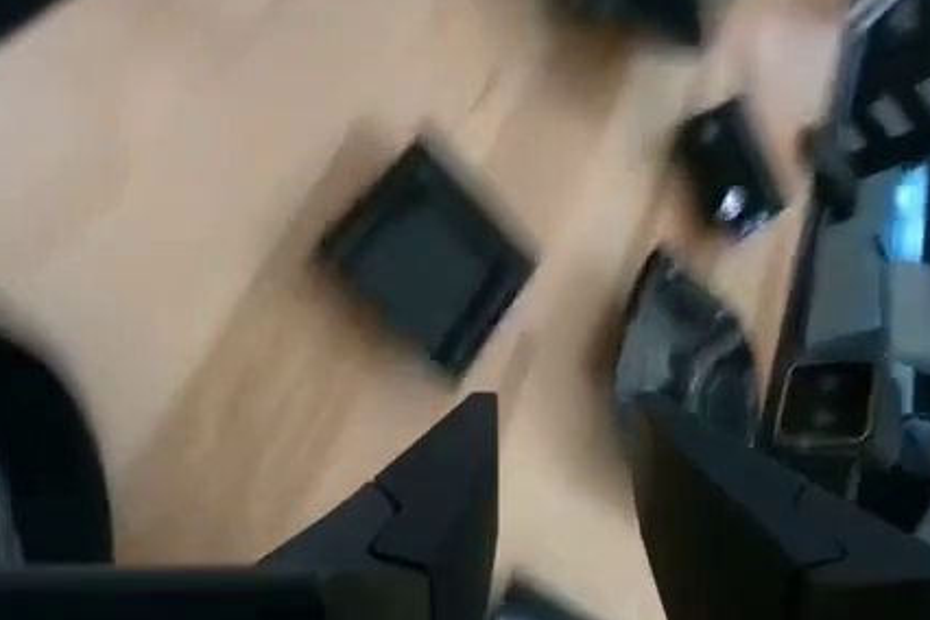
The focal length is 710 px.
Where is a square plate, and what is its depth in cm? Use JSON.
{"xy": [431, 256], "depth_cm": 23.1}
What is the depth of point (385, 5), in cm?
25.0
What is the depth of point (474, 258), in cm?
24.2
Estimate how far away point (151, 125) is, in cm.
19.4
